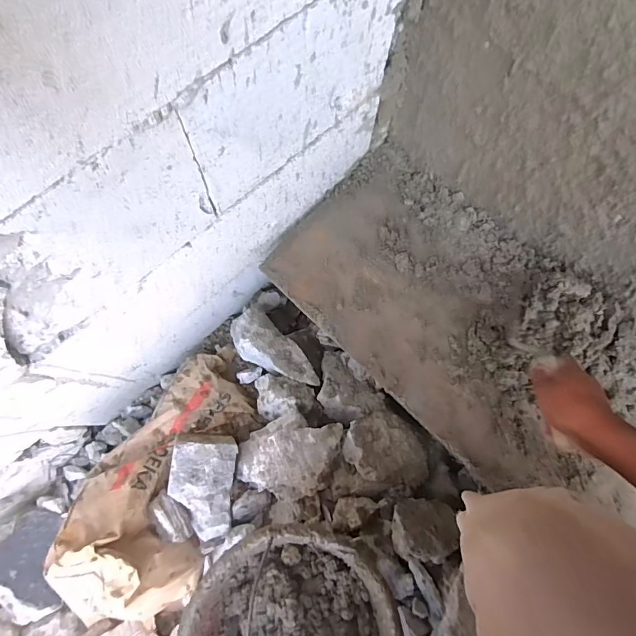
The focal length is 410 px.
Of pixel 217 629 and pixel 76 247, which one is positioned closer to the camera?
pixel 76 247

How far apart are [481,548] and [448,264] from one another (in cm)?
45.3

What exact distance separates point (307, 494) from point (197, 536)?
0.208 metres

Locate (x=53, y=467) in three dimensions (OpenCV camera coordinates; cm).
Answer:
(-50.5, 28.5, 78.7)

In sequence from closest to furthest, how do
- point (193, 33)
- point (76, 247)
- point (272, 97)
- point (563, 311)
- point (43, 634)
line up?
point (193, 33)
point (76, 247)
point (272, 97)
point (563, 311)
point (43, 634)

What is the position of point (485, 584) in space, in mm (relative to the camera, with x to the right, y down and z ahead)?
(145, 232, 358)

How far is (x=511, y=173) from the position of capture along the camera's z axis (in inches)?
23.23

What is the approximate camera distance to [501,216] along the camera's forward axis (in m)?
0.661

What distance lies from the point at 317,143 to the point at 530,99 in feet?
0.891

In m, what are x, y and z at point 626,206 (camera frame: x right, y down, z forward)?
(0.372, -0.134, 0.497)

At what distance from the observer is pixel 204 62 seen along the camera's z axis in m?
0.341

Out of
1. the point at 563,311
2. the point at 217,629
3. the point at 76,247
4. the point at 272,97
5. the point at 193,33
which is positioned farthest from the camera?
the point at 563,311

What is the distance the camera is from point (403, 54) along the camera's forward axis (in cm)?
57.9

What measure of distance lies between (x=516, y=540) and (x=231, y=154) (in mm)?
469

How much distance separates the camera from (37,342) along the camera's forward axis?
48.5cm

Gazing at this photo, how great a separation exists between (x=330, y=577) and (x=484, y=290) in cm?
47.5

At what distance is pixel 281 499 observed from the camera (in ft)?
2.168

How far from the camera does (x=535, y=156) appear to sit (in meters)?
0.542

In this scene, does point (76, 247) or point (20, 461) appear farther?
point (20, 461)

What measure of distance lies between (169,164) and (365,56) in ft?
0.953

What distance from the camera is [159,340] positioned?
28.13 inches

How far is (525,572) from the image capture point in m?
0.337

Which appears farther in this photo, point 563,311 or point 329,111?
point 563,311
